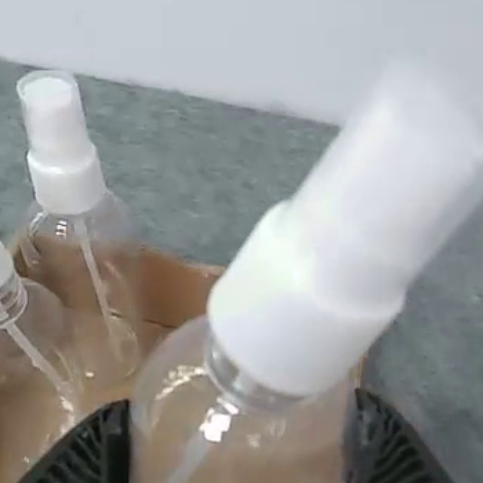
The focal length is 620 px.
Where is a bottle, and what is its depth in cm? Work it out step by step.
Position in the image: (79, 243)
Edges: (22, 248), (124, 207)
Apparent size = √((124 - 22)² + (248 - 207)²) = 110 px
Real size ≈ 4.4 cm
Distance = focal length × real size / apparent size = 620 × 4.4 / 110 = 24.8 cm
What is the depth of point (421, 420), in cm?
29.6
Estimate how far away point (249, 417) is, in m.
0.105
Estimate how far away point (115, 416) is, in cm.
12.3
